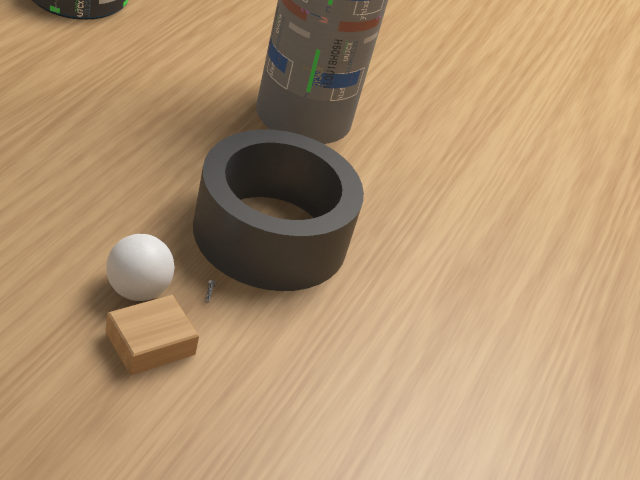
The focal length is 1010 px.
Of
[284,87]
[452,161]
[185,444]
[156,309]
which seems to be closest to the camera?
[185,444]

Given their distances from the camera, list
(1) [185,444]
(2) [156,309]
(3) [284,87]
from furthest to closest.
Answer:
(3) [284,87]
(2) [156,309]
(1) [185,444]

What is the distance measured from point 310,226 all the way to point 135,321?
121mm

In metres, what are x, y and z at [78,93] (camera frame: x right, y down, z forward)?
(-0.177, -0.108, 0.743)

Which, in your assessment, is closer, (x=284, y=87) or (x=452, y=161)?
(x=284, y=87)

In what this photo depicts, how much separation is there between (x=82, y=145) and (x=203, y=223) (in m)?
0.125

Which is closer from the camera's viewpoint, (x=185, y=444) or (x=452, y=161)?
(x=185, y=444)

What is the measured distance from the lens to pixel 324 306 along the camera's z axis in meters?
0.636

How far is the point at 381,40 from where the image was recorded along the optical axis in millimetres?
893

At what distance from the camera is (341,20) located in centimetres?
68.8

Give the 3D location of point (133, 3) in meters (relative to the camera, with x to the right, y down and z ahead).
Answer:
(-0.157, -0.199, 0.850)

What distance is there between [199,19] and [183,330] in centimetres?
36.9

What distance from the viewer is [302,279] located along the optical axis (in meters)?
0.636

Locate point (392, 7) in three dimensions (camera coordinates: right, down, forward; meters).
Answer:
(0.068, -0.217, 0.942)

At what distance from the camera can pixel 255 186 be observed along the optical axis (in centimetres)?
69.2

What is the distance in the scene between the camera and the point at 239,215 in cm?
60.9

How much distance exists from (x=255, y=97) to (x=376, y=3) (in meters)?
0.141

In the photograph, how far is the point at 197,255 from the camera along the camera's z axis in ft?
2.117

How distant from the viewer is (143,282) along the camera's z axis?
581mm

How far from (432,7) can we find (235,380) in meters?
0.510

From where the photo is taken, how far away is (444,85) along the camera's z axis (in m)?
0.860

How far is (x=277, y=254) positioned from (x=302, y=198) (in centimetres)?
9.0
